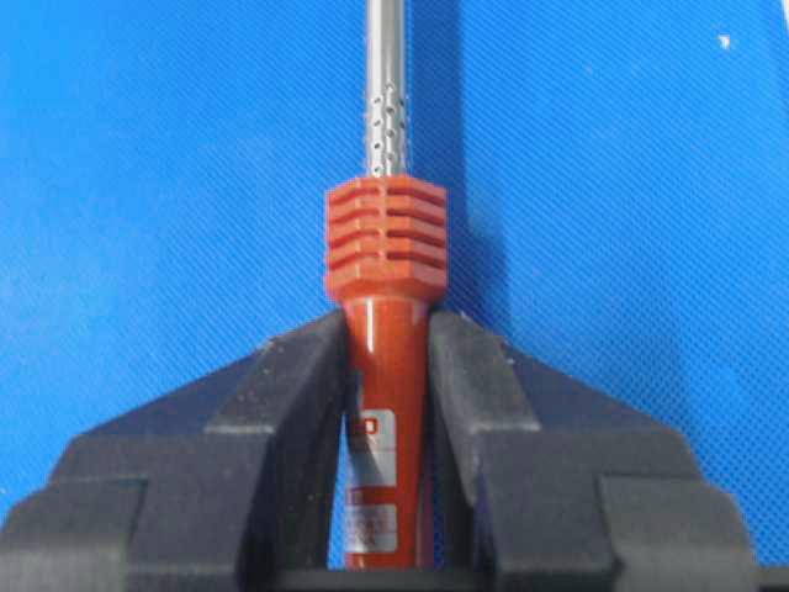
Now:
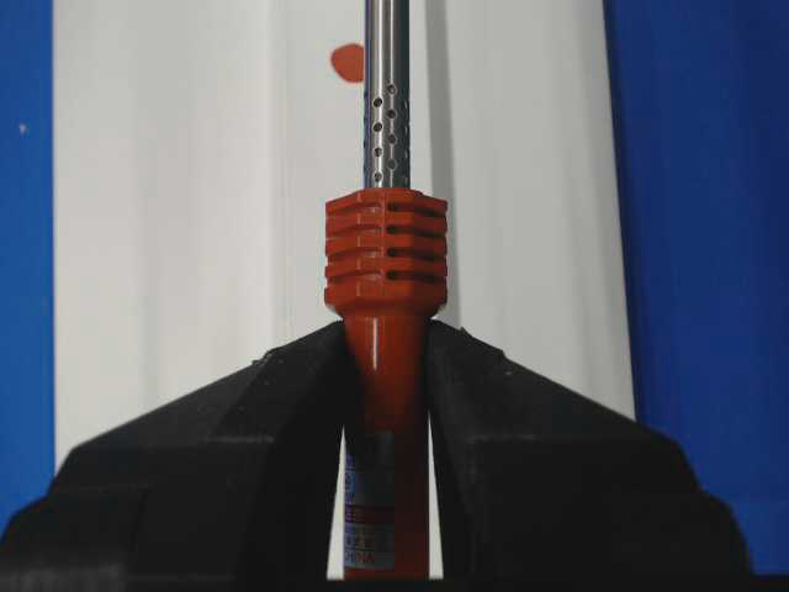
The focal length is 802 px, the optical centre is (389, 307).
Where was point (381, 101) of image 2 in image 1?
moved
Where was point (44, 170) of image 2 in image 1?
out of view
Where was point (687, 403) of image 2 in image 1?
out of view
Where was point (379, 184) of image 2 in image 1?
moved
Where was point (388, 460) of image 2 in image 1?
moved
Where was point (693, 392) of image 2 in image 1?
out of view
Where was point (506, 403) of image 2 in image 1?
on the gripper
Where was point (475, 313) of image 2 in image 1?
out of view
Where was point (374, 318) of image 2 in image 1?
moved
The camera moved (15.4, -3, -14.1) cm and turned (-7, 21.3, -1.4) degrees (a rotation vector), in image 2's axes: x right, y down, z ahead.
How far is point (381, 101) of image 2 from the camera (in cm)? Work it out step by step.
Same point in image 1: it moved, so can't triangulate
Estimated depth: about 15.4 cm
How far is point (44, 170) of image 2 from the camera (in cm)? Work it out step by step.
Same point in image 1: out of view, so can't triangulate
Estimated depth: about 30.1 cm
